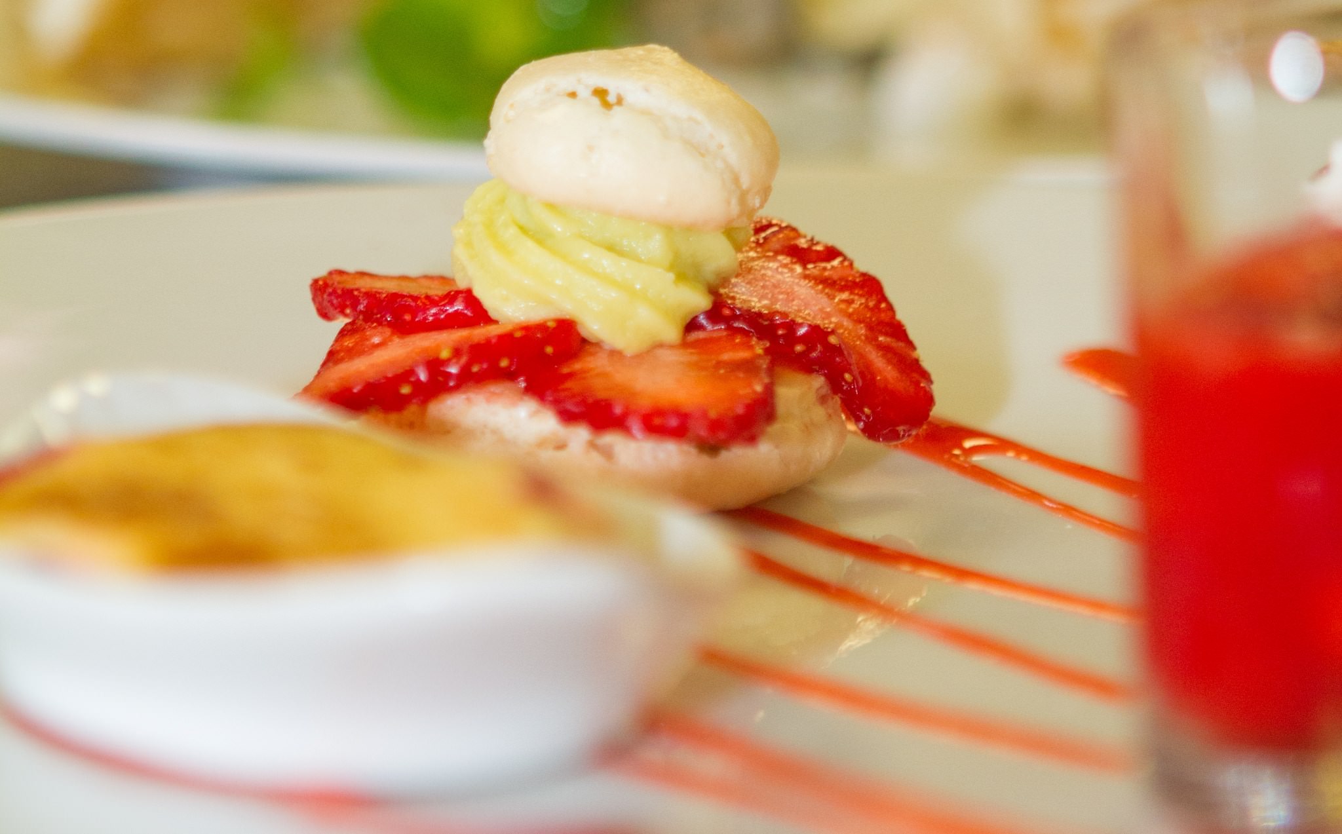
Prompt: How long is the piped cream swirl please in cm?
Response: Roughly 3.3 cm.

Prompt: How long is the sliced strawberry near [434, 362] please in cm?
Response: Roughly 3.5 cm.

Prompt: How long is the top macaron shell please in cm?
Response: Roughly 3.6 cm.

